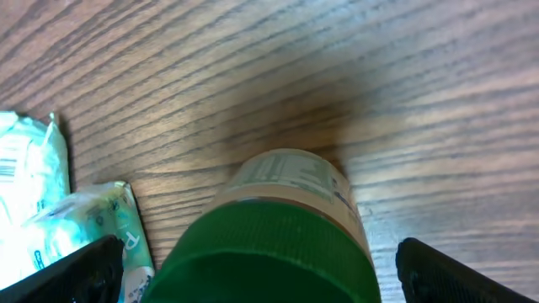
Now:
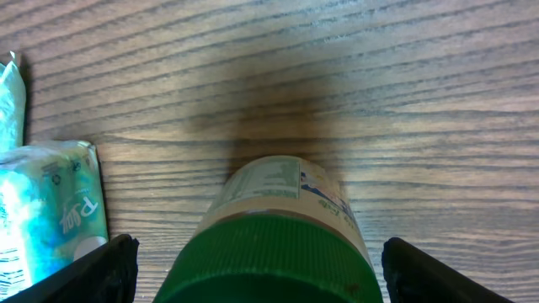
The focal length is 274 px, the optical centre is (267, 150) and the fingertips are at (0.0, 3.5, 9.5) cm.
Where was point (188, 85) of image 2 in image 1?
[202, 115]
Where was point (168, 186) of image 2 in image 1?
[198, 212]
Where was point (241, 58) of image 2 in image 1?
[245, 82]
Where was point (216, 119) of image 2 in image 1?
[233, 143]
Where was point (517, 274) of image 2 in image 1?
out of view
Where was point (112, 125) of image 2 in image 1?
[141, 163]
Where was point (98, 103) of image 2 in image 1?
[126, 145]
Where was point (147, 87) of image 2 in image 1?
[166, 123]
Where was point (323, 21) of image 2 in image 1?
[318, 32]
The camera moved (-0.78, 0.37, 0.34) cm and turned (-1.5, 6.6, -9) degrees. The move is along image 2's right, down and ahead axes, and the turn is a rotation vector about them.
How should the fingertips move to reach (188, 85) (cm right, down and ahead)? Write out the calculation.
Same point in image 1: (202, 115)
Lens distortion: small, but there's too little parallax to triangulate reliably
Estimated depth ≈ 13.2 cm
Right of the camera = (x - centre x) × depth / focal length = (188 - 267) × 13.2 / 274 = -3.8 cm
Down from the camera = (y - centre y) × depth / focal length = (85 - 150) × 13.2 / 274 = -3.1 cm
From the fingertips = (right, down, depth) - fingertips = (-3.8, -3.1, 13.2) - (0.0, 3.5, 9.5) = (-3.8, -6.6, 3.7) cm
Between the fingers? no
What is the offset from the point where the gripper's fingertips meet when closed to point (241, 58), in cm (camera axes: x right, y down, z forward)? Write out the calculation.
Same point in image 1: (245, 82)
Lens distortion: small
Corrected for the turn = (245, 82) rotated by (1.5, -6.6, 9) degrees = (224, 68)
Parallax in x = 224 - 241 = -17 px
Pixels from centre = 224 - 267 = -43 px
Depth = (focal length × move right - pixels from centre × move ahead) / parallax = (274 × (-0.78) - (-43) × 0.34) / (-17) = (-213.72 - (-14.62)) / (-17) = -199.1 / (-17) = 11.7 cm
Right of the camera = (x - centre x) × depth / focal length = (241 - 267) × 11.7 / 274 = -1.1 cm
Down from the camera = (y - centre y) × depth / focal length = (58 - 150) × 11.7 / 274 = -3.9 cm
From the fingertips = (right, down, depth) - fingertips = (-1.1, -3.9, 11.7) - (0.0, 3.5, 9.5) = (-1.1, -7.4, 2.2) cm
Between the fingers? no
